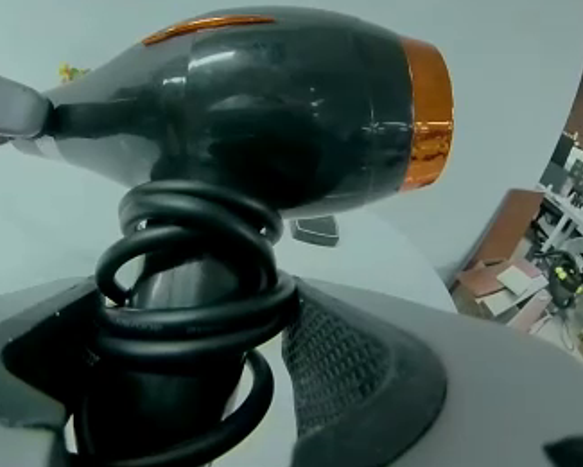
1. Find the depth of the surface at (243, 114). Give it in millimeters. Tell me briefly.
The distance between the lens and the surface at (243, 114) is 86 millimeters.
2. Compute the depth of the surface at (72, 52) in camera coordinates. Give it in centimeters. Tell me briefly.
From the lens, the surface at (72, 52) is about 30.4 centimeters away.
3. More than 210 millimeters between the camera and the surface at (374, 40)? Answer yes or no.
no
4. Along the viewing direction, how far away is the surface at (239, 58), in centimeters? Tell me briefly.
The depth of the surface at (239, 58) is 8.1 centimeters.
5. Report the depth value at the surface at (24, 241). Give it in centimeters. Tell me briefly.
From the viewpoint of this photo, the surface at (24, 241) is 21.5 centimeters away.
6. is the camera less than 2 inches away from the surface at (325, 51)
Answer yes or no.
no
